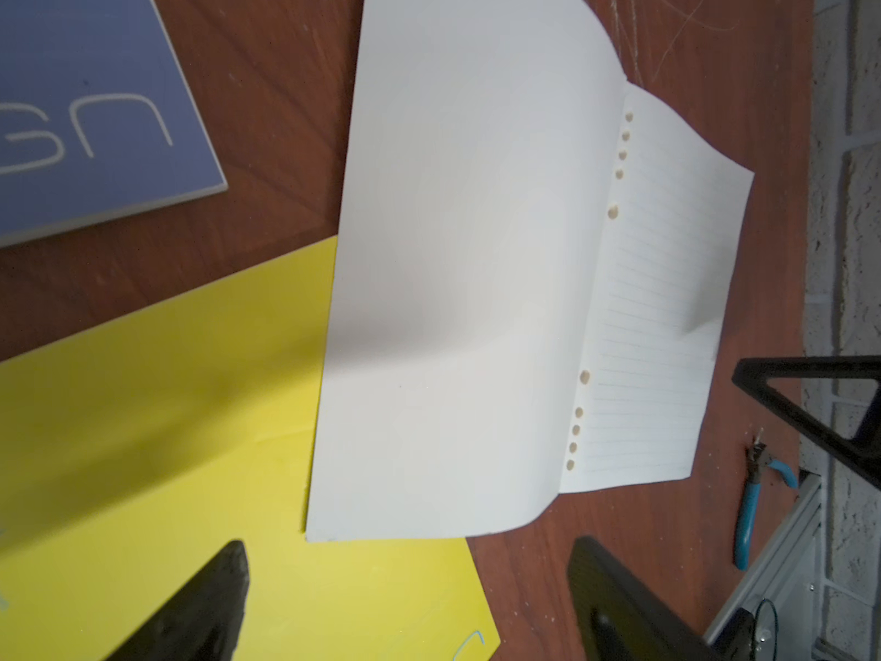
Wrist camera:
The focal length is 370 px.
What is the fingertip distance to the blue notebook seen at x=49, y=132? Answer: approx. 0.13 metres
how far left right up down to get on the yellow notebook seen at x=86, y=465 Answer: 0.09 metres to the left / 0.01 metres up
